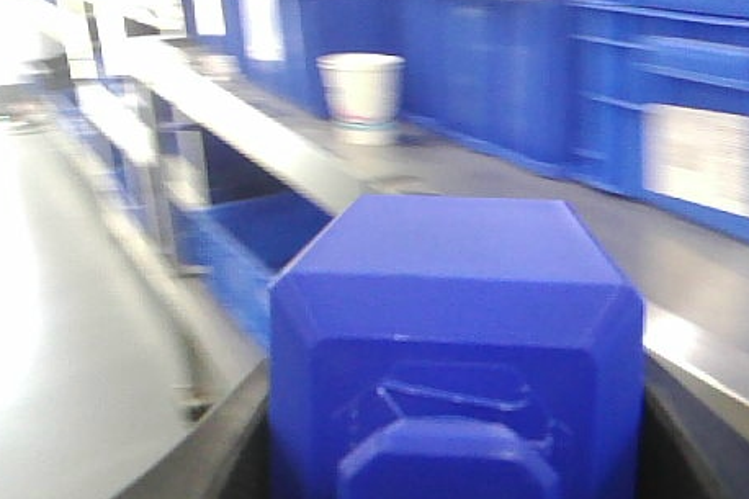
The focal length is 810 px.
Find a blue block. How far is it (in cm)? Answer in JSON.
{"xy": [457, 359], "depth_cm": 9.1}
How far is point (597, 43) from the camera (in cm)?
70.5
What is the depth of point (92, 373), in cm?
212.8
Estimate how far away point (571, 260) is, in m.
0.103
